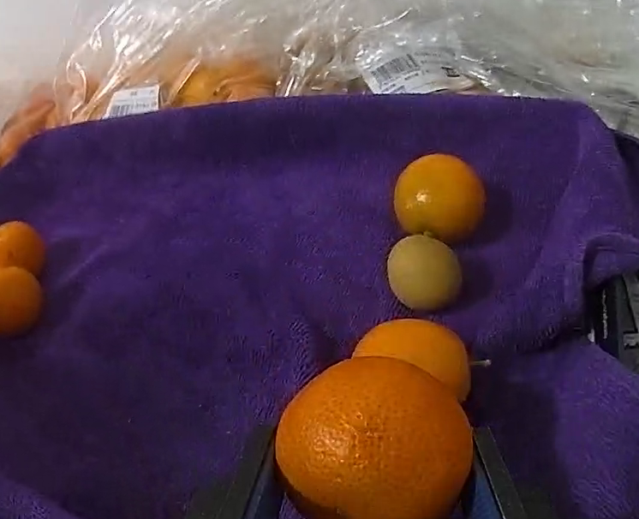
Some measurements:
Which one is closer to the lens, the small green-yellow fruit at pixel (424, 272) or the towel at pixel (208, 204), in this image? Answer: The small green-yellow fruit
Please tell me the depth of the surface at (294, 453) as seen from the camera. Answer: 9.6 cm
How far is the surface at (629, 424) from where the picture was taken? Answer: 9.6 cm
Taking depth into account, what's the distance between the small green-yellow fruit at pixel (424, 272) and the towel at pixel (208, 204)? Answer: 12.8 cm
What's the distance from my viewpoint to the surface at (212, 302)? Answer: 19.8 cm
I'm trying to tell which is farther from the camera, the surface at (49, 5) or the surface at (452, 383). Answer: The surface at (49, 5)
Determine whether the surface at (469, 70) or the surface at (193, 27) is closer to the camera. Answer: The surface at (469, 70)
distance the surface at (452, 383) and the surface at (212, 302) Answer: 10.3 cm
